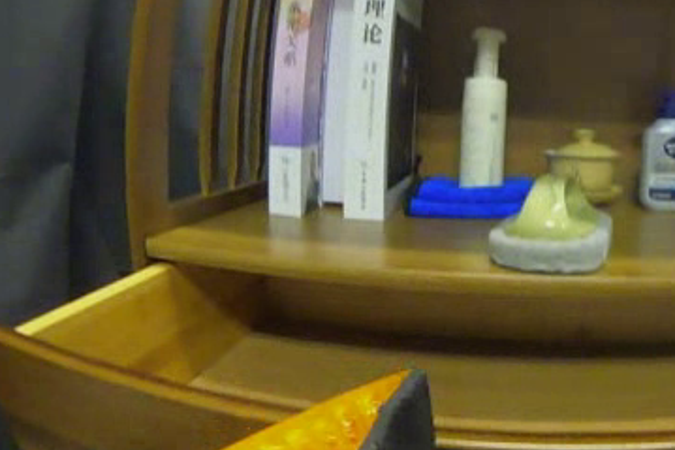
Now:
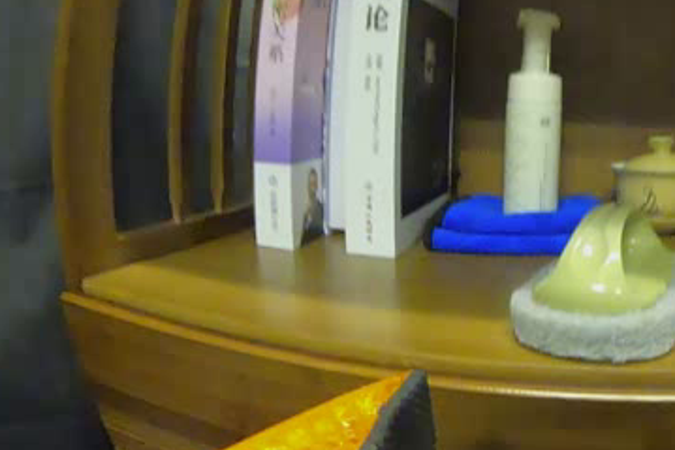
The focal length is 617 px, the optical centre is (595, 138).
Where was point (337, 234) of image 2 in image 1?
[331, 205]
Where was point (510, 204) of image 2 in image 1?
[466, 181]
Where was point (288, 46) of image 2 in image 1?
[300, 53]
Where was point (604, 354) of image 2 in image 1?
[557, 267]
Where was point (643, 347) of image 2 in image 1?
[583, 263]
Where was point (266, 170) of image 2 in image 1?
[280, 152]
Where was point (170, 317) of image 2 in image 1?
[230, 260]
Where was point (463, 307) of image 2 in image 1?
[449, 247]
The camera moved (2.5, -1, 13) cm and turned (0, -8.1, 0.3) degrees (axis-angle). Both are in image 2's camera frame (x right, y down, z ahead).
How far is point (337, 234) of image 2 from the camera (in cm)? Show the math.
Match in image 1: (331, 205)
Lens distortion: too large to triangulate
Estimated depth ≈ 42.5 cm
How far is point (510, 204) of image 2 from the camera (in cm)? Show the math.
Match in image 1: (466, 181)
Lens distortion: too large to triangulate
Estimated depth ≈ 47.1 cm
